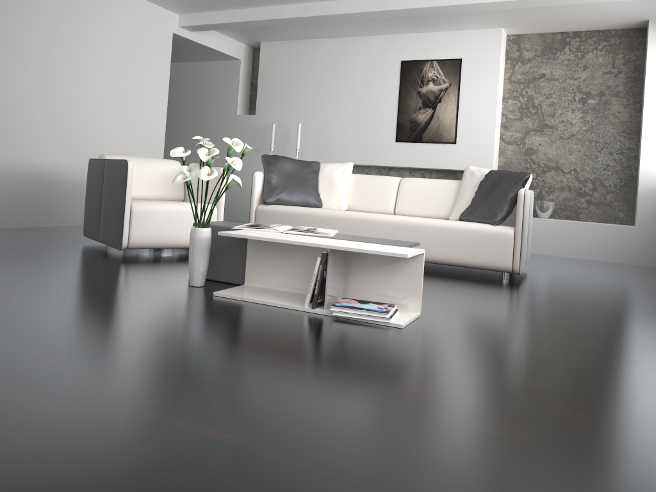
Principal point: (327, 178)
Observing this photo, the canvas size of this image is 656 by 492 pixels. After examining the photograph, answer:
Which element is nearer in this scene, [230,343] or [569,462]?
[569,462]

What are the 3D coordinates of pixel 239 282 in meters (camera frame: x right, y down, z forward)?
(-0.48, 0.57, 3.10)

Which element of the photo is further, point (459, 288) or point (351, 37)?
point (351, 37)

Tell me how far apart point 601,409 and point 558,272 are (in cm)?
324

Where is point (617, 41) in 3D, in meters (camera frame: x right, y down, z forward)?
(3.14, -1.49, 6.12)

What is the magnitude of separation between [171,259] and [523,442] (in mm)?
2933

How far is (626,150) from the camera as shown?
238 inches

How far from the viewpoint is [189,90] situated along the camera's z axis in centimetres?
836

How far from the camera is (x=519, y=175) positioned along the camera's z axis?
416cm

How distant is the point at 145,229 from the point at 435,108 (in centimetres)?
398

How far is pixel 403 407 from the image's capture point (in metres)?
1.52

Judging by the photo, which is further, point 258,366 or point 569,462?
point 258,366

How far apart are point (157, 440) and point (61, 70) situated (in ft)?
16.3

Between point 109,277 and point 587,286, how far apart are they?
10.4ft

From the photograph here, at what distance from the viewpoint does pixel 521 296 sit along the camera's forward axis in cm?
340

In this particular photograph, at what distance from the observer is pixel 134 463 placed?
3.71 ft

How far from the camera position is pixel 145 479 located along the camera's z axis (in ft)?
3.53

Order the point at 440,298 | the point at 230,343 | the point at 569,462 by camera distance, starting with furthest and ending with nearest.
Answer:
the point at 440,298 → the point at 230,343 → the point at 569,462

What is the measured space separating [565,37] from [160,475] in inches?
253

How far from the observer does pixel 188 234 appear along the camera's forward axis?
405 centimetres

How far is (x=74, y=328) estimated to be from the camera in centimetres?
205

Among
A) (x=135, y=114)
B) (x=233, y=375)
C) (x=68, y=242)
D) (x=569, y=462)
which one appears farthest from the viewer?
(x=135, y=114)

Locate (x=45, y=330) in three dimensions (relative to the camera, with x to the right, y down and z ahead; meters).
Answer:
(-1.00, 0.54, 2.00)
